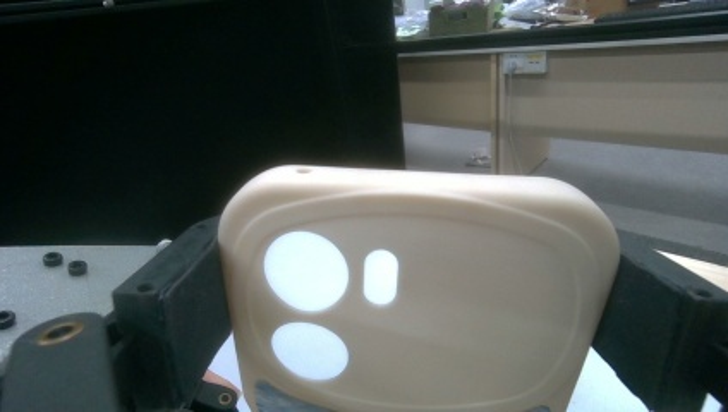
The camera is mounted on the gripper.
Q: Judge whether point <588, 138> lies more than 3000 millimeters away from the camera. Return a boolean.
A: False
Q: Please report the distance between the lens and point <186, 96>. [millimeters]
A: Point <186, 96> sits about 1107 millimeters away.
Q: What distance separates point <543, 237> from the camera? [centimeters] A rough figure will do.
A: Looks like 7 centimeters.
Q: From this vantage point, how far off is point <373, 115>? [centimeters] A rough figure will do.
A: Estimated at 148 centimeters.
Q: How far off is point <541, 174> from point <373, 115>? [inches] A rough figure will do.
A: Approximately 41 inches.
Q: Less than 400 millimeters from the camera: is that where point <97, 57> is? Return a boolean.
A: False
